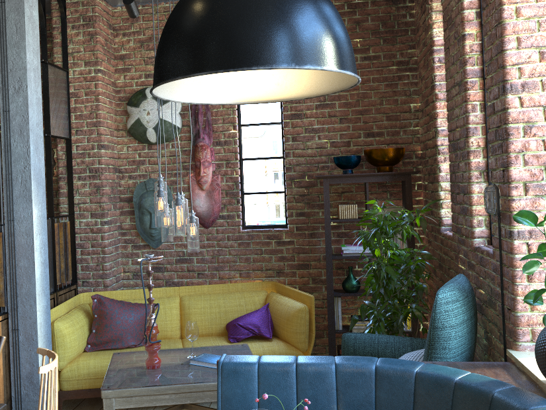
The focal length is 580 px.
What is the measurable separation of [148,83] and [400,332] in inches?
121

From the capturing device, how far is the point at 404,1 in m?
5.00

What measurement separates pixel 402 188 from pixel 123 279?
2.60 m

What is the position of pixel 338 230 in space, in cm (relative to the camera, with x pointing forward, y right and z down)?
(513, 56, 22)

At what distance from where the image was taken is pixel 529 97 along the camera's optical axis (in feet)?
8.88

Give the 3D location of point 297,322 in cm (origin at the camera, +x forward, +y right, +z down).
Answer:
(446, 18, 88)

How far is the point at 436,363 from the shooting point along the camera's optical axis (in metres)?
2.70

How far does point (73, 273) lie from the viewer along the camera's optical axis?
4.96 metres

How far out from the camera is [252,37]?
1223 millimetres

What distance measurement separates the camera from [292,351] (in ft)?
14.7

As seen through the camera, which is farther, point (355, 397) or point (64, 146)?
point (64, 146)

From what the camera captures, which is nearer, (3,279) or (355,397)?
(355,397)

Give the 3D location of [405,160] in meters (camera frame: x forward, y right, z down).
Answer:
(5.06, 1.12, -0.38)

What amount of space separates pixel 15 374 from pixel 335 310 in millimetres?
2483

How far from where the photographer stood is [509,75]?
2712mm

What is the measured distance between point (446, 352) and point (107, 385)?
1.84 meters

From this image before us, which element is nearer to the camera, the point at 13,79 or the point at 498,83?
the point at 498,83

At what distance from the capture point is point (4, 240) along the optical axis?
3.81m

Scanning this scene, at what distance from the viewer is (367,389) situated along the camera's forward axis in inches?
101

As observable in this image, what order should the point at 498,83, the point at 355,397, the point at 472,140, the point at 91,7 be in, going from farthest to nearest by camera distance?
the point at 91,7 > the point at 472,140 > the point at 498,83 > the point at 355,397

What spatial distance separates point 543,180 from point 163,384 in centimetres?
222

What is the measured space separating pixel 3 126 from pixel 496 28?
3025 millimetres

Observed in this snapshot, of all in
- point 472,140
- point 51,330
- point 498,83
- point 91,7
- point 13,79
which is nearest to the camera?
point 498,83
